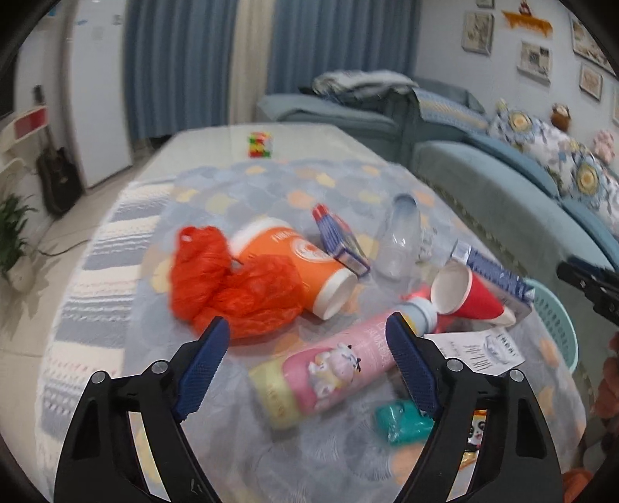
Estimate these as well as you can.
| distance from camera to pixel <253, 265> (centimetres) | 20.7 |
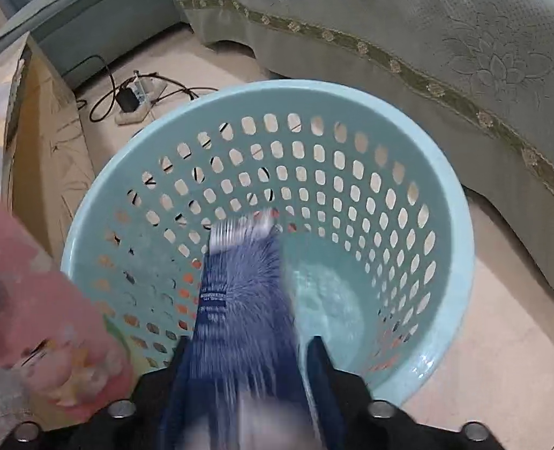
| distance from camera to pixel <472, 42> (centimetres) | 31.5 |
